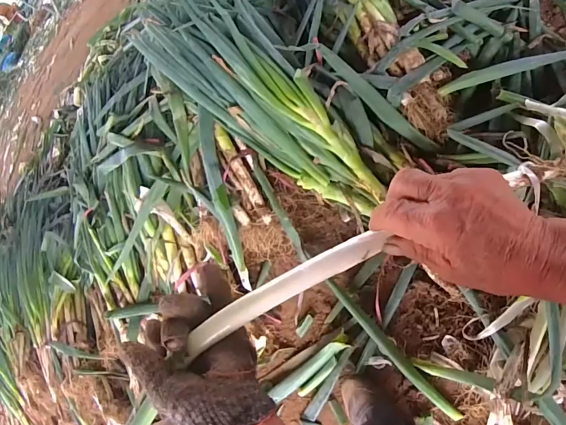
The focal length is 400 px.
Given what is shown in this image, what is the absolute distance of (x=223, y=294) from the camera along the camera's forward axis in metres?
0.301

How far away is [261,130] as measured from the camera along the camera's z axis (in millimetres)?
842

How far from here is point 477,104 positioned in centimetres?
73.4

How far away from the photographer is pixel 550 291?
19.0cm

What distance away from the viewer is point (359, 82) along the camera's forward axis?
2.482 feet

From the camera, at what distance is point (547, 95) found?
63.8 centimetres

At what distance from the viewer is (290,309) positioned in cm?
85.3

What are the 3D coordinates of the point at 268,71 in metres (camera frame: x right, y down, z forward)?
(-0.045, -0.290, 0.804)

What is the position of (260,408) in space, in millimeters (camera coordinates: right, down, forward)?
(-22, 128, 246)

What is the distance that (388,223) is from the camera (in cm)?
25.5

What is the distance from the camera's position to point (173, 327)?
287mm

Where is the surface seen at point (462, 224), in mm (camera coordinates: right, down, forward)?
(103, 6, 213)

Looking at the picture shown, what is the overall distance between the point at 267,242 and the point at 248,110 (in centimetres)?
28.4
